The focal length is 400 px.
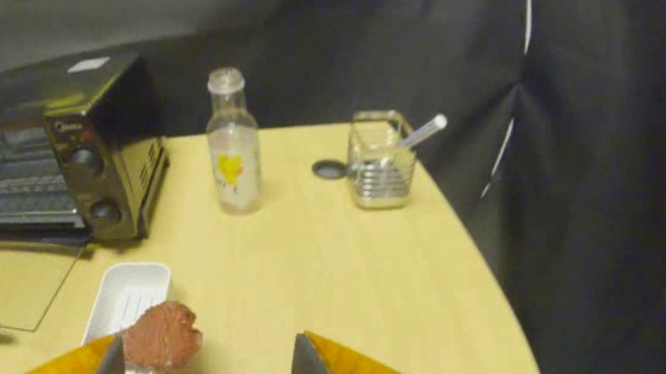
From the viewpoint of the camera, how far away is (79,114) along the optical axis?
29.0cm

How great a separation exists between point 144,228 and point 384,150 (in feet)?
1.018

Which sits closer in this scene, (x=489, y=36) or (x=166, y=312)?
(x=166, y=312)

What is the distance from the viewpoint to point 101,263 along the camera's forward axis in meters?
0.382

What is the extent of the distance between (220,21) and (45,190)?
1.508 ft

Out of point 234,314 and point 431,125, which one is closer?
point 234,314

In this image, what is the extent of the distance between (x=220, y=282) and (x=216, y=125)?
20.1 centimetres

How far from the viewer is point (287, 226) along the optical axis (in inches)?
18.44

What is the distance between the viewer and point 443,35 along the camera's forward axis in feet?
2.511

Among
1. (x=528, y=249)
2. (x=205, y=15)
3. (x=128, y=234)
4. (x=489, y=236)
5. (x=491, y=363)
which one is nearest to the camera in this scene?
(x=491, y=363)

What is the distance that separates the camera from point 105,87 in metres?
0.346

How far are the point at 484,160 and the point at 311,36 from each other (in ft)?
1.881

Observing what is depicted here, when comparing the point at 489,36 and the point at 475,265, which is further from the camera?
the point at 489,36

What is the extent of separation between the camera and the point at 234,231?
0.453 metres

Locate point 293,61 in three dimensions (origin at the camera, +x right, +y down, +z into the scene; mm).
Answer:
(-64, -275, 722)

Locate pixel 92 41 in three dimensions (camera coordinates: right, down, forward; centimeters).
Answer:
(-42.9, -32.4, 58.7)

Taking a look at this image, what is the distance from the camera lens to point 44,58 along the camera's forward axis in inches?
22.46

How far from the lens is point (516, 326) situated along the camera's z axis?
0.347 meters

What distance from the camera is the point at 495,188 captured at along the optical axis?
102.0 cm

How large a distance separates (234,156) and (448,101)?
59.9cm

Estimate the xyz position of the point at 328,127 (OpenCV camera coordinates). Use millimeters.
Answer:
(-5, -123, 718)

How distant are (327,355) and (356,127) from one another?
0.449 meters

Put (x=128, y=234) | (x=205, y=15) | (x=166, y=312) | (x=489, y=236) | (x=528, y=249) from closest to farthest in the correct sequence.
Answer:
(x=166, y=312) → (x=128, y=234) → (x=205, y=15) → (x=528, y=249) → (x=489, y=236)
